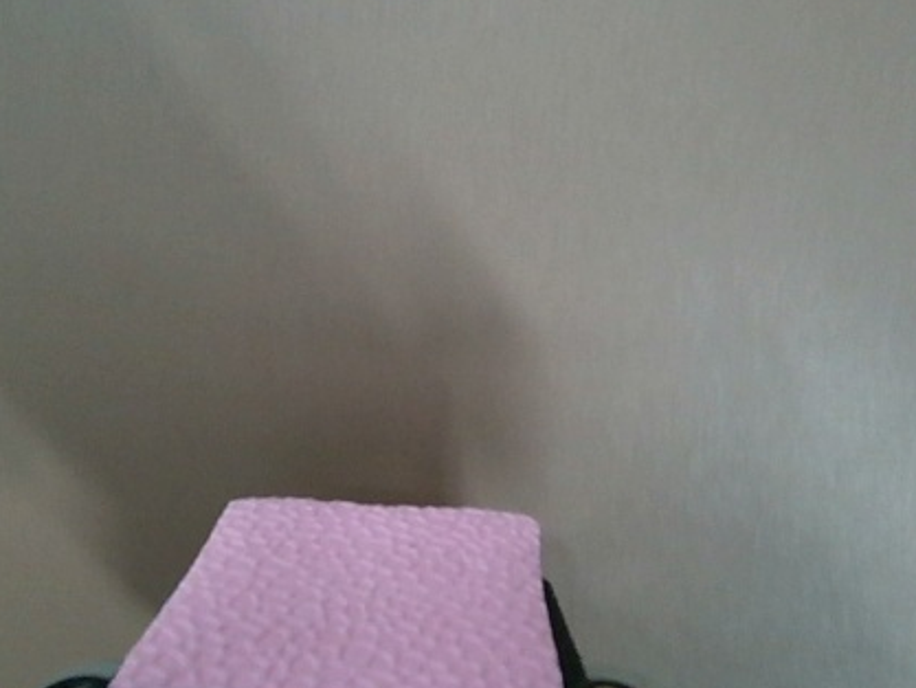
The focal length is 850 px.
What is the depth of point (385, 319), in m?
0.18
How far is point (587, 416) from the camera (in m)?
0.18
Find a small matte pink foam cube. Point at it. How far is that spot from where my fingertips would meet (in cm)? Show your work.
Where the fingertips would meet: at (370, 648), depth ~ 16.4 cm
Small matte pink foam cube: at (345, 680), depth ~ 10.8 cm
Forward = object depth - fingertip depth = 10.8 - 16.4 = -5.6 cm
Right of the fingertips ~ 0.0 cm
Down from the fingertips ~ -1.7 cm
Straight-line distance = sqrt(forward**2 + right**2 + down**2) = sqrt((-5.6)**2 + 0.0**2 + (-1.7)**2) = 5.9 cm
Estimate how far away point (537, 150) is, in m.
0.17
